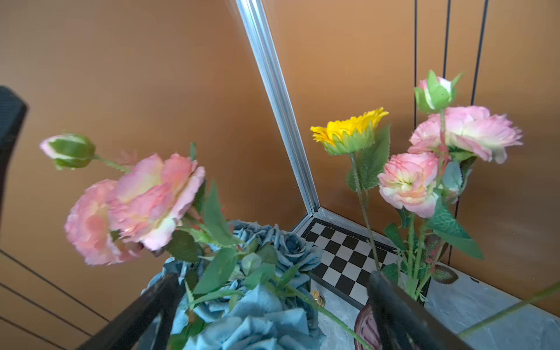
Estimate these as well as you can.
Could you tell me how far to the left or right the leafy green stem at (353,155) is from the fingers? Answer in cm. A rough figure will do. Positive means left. -10
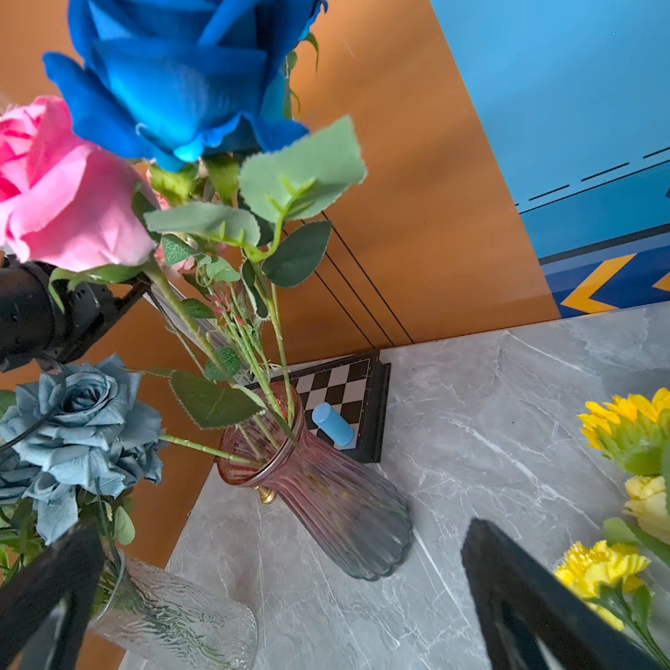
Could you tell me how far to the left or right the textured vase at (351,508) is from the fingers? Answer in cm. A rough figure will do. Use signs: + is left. -7
